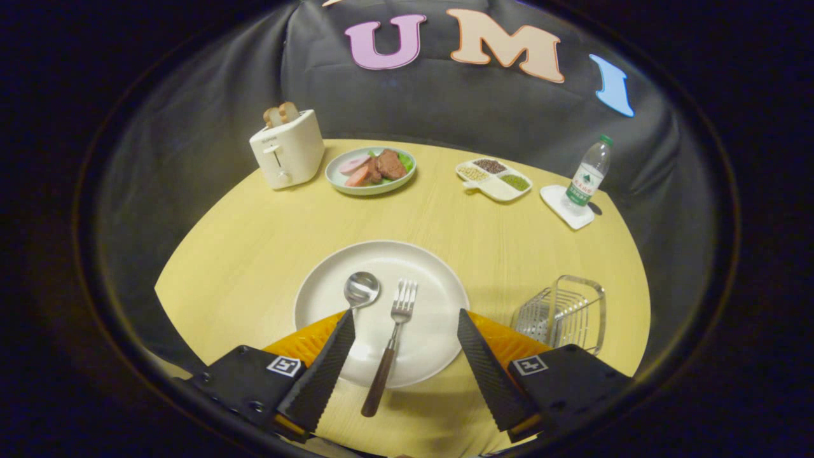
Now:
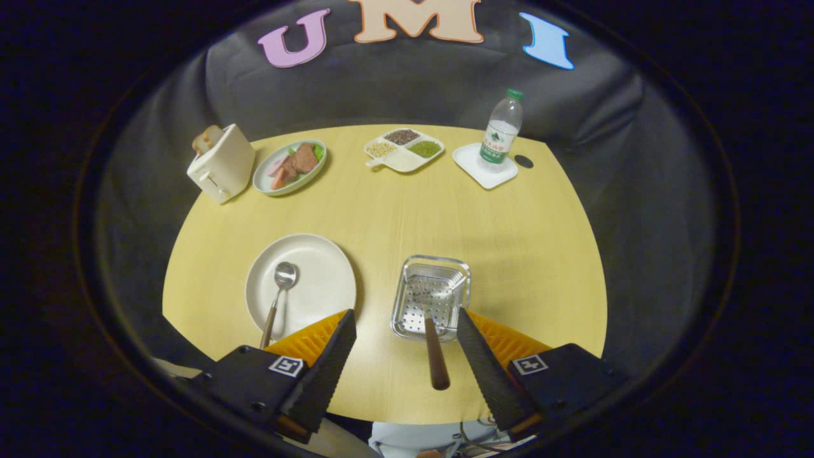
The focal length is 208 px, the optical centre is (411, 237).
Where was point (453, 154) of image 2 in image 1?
[541, 192]
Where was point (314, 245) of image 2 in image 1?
[409, 258]
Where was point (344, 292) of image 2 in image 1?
[447, 319]
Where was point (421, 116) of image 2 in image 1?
[501, 149]
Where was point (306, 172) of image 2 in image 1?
[394, 178]
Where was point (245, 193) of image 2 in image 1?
[310, 185]
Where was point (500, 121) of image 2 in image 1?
[588, 165]
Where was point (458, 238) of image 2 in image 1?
[555, 273]
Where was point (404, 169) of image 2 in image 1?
[500, 197]
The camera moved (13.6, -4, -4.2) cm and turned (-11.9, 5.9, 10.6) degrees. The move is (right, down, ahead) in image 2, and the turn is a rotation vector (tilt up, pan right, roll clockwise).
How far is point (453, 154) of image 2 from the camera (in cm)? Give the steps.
Match in image 1: (541, 192)
Lens distortion: too large to triangulate
Depth ≈ 45.7 cm
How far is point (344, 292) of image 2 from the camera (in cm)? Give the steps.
Match in image 1: (447, 319)
Lens distortion: too large to triangulate
Depth ≈ 30.2 cm
